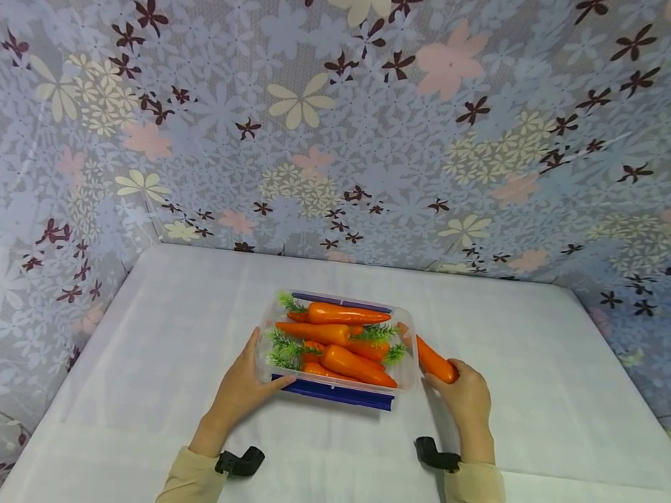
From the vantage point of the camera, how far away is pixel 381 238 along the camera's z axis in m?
0.73

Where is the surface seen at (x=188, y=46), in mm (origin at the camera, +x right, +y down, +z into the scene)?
(-184, -286, 404)

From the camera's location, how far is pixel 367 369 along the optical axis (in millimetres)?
571

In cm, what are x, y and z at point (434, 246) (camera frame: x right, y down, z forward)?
(20.2, -1.2, 72.9)

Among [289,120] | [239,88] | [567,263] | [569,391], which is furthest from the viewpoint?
[567,263]

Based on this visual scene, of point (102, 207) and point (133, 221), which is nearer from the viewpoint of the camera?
point (102, 207)

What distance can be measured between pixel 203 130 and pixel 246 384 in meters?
0.43

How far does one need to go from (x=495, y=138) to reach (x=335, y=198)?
26.7cm

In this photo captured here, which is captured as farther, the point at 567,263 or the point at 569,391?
the point at 567,263

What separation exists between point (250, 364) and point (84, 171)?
418 millimetres

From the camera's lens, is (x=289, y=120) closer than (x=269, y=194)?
Yes

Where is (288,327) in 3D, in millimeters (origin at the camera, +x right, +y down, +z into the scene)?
(-88, 156, 622)

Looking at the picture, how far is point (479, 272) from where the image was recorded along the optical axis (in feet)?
2.78

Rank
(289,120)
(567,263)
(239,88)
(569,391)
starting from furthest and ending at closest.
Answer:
(567,263), (569,391), (289,120), (239,88)

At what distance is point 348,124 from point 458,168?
0.20m

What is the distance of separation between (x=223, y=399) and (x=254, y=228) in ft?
1.24

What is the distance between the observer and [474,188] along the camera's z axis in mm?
617

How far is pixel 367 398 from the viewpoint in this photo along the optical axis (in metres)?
0.53

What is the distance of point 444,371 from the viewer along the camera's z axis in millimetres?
615

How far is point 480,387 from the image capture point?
552 millimetres

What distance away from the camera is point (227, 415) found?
456 mm

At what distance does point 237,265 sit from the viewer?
0.76 meters

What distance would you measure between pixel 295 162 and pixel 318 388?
0.40 meters
